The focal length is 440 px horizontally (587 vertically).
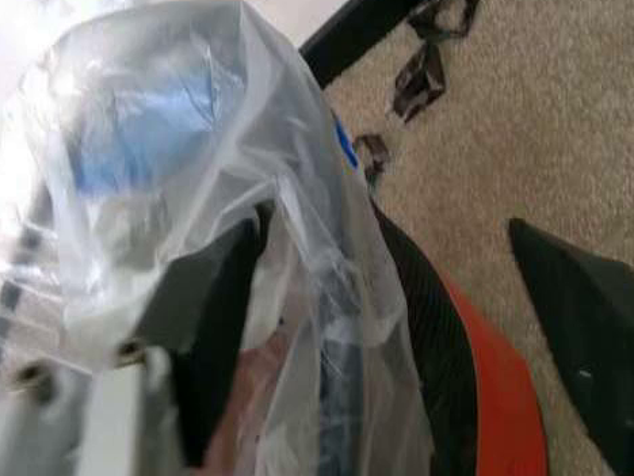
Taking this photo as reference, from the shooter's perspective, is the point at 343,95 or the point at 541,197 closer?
the point at 541,197

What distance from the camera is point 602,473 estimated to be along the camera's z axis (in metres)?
0.259

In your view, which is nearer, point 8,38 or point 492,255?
point 492,255

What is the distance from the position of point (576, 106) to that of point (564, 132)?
0.65 inches

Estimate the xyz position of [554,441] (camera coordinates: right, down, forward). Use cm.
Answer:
(15.6, 10.0, 27.9)

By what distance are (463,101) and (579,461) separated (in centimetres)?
22.9

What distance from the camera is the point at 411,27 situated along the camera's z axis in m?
0.433

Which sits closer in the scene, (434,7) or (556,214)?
(556,214)

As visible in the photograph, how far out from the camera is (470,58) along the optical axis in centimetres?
38.4

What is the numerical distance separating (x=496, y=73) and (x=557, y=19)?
0.054m

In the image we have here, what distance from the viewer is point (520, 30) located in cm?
35.9

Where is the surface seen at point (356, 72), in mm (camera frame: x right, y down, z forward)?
(43, -132, 469)

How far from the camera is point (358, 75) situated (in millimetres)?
466

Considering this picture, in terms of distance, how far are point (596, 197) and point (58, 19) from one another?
1.506 ft

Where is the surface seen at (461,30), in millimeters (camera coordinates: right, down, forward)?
(131, -141, 395)

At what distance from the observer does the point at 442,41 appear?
406 mm

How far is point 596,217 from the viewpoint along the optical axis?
0.965 feet

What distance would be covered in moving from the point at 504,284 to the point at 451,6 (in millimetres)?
205

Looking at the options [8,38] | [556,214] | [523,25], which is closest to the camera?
[556,214]

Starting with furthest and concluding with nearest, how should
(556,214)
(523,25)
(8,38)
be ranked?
(8,38), (523,25), (556,214)

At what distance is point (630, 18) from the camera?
0.308 meters

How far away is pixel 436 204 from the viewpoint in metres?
0.375

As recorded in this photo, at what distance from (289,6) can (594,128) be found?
0.278 meters
